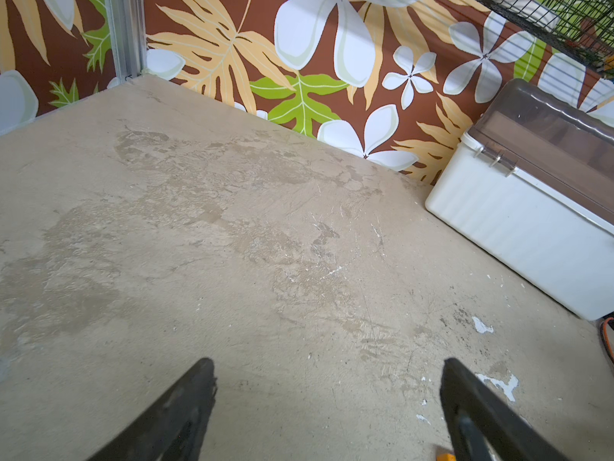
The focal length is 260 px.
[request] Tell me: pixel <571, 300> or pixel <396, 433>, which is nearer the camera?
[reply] pixel <396, 433>
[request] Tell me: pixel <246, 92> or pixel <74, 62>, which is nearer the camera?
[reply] pixel <74, 62>
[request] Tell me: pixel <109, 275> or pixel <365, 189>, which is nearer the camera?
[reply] pixel <109, 275>
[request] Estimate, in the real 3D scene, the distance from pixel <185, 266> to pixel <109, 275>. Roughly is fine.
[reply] 5 cm
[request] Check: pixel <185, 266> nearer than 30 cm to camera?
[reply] yep
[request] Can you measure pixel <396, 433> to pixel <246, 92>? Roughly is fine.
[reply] 55 cm
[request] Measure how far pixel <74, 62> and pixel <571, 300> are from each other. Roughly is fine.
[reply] 83 cm
